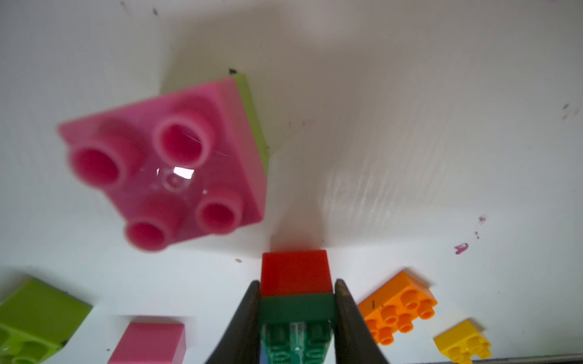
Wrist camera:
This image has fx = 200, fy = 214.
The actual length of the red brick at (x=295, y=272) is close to 30 mm.
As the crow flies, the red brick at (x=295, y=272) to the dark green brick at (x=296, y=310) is 14 mm.
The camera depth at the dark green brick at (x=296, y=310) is 80 mm.
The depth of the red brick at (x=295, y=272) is 91 mm.
